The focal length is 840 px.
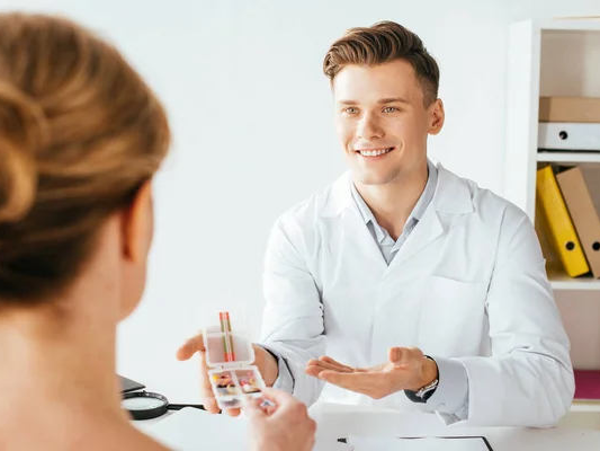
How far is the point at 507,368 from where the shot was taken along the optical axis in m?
1.63

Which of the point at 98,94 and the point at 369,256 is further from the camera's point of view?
the point at 369,256

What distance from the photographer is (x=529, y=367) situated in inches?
65.0

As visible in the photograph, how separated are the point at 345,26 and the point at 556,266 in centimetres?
102

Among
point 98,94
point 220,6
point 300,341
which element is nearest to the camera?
point 98,94

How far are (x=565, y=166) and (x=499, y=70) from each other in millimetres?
371

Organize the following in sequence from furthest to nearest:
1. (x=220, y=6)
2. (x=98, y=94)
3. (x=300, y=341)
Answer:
(x=220, y=6), (x=300, y=341), (x=98, y=94)

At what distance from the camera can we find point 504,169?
2.72m

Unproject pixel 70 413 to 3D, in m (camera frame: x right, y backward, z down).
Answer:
(-0.20, -0.75, 0.17)

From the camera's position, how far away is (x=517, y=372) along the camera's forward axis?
1.63 m

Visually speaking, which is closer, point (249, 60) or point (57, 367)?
point (57, 367)

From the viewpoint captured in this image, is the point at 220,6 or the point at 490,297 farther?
the point at 220,6

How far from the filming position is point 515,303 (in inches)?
71.5

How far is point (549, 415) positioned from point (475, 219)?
0.58 meters

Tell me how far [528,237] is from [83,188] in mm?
1458

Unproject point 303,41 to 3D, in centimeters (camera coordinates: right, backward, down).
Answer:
(1, -272, -60)

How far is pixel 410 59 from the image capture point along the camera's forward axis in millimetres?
2036

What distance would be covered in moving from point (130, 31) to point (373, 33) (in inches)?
41.3

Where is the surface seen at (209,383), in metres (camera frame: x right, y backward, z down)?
(-0.16, -1.47, 0.28)

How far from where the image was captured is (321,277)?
2.03 metres

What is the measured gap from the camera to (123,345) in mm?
2926

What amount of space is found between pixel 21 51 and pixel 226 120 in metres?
2.14

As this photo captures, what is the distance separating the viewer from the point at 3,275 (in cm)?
68
